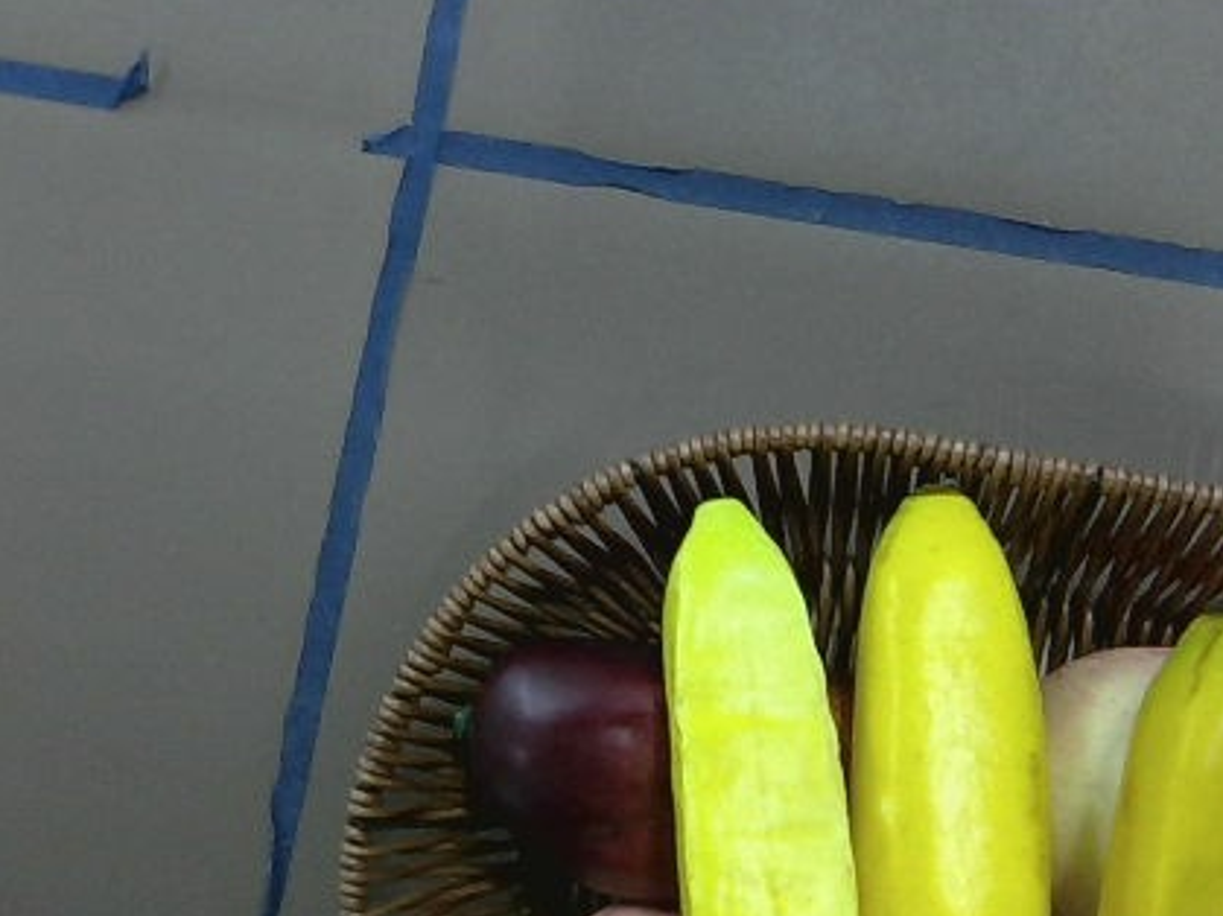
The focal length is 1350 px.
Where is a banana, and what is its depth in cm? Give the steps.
Pixel: (947, 800)
Endpoints: (854, 828), (1047, 818)
Size in the image = sqrt((1047 - 854)**2 + (828 - 818)**2) = 193 px
Real size ~ 3.8 cm
Depth = focal length * real size / size in the image = 1350 * 3.8 / 193 = 26.6 cm
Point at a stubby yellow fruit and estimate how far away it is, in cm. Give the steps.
Pixel: (760, 794)
Endpoints: (679, 840), (845, 822)
Size in the image = sqrt((845 - 679)**2 + (840 - 822)**2) = 167 px
Real size ~ 3.2 cm
Depth = focal length * real size / size in the image = 1350 * 3.2 / 167 = 25.9 cm
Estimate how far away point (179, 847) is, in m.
0.38
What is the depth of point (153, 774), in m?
0.38
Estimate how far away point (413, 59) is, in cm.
38.3
